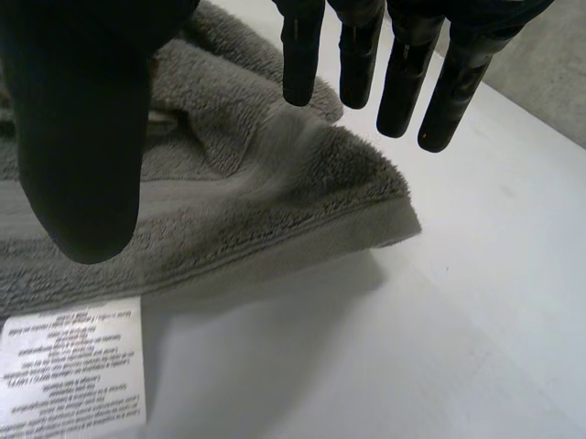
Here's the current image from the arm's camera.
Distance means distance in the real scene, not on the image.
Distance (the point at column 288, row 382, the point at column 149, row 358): 67 mm
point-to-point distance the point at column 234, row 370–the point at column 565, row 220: 377 mm
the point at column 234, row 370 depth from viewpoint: 171 mm
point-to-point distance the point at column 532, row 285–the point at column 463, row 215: 74 mm
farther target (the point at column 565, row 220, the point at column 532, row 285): the point at column 565, row 220
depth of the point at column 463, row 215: 308 mm
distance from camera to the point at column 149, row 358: 165 mm
